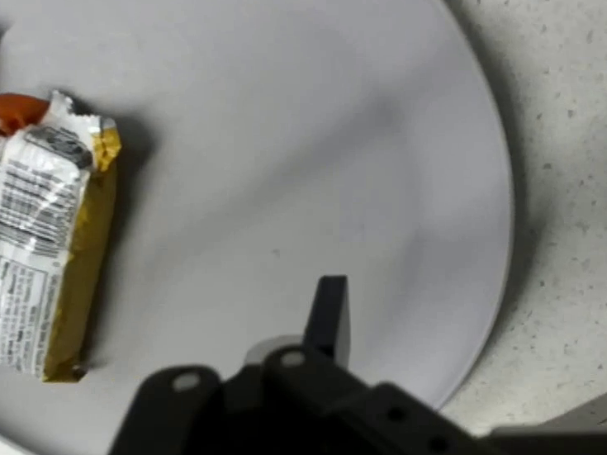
Q: The spot at pixel column 116, row 269 vs the grey plate located at column 277, row 103, which is nearer the lens?
A. the grey plate located at column 277, row 103
B. the spot at pixel column 116, row 269
A: A
Q: From the camera, how far is the white-and-orange wrapped bar located at column 29, row 244?
A. 0.23 meters
B. 0.11 meters
A: A
Q: what is distance between the spot at pixel column 410, row 154 and the white-and-orange wrapped bar located at column 29, row 244
A. 0.07 meters
B. 0.14 meters
A: B
Q: What's the camera's distance to the spot at pixel column 410, row 154?
A. 0.22 meters
B. 0.05 meters
C. 0.11 meters
D. 0.02 meters
A: A
Q: Is it the case that the spot at pixel column 320, row 337 lies farther from the camera than the spot at pixel column 132, row 90?
A. No
B. Yes
A: A
Q: which of the spot at pixel column 333, row 7 and the spot at pixel column 155, row 145 does the camera see from farther away
A. the spot at pixel column 155, row 145
B. the spot at pixel column 333, row 7
A: A
Q: i need the depth for the spot at pixel column 117, row 136
A. 0.12 meters
B. 0.06 meters
C. 0.22 meters
D. 0.43 meters
A: C
